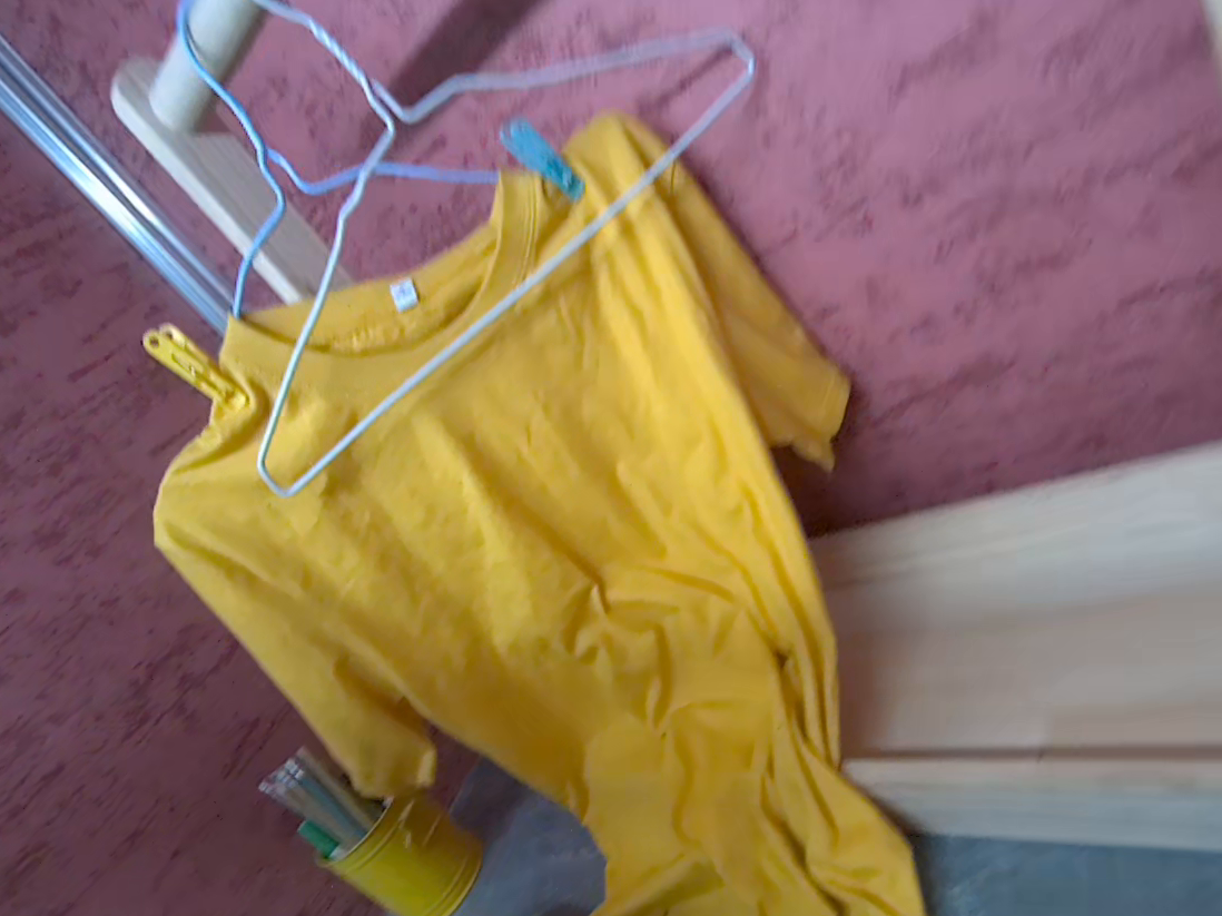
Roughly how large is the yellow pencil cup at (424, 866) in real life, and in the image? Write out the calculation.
Real size ~ 10.8 cm
Edges: (372, 829), (464, 895)
Apparent size = sqrt((464 - 372)**2 + (895 - 829)**2) = 113 px
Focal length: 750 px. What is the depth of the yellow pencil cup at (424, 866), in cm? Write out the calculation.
Depth = focal length * real size / apparent size = 750 * 10.8 / 113 = 71.7 cm
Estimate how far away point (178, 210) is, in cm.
75.5
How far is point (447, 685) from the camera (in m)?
0.565
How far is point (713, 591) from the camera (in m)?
0.573
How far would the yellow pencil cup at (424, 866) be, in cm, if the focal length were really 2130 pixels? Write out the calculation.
Depth = focal length * real size / apparent size = 2130 * 10.8 / 113 = 203.6 cm
